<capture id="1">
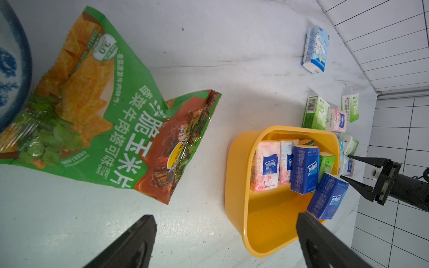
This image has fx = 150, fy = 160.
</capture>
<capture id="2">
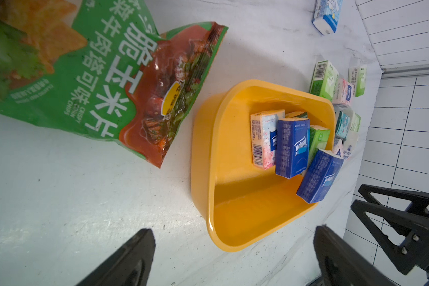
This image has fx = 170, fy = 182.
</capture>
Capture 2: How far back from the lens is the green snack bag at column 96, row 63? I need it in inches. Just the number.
3.9
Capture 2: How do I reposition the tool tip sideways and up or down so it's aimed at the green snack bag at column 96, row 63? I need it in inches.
left: 3.0 / up: 3.1
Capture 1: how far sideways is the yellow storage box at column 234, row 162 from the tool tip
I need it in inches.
right: 0.7
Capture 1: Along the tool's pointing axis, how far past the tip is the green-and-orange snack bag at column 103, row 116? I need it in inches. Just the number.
1.7
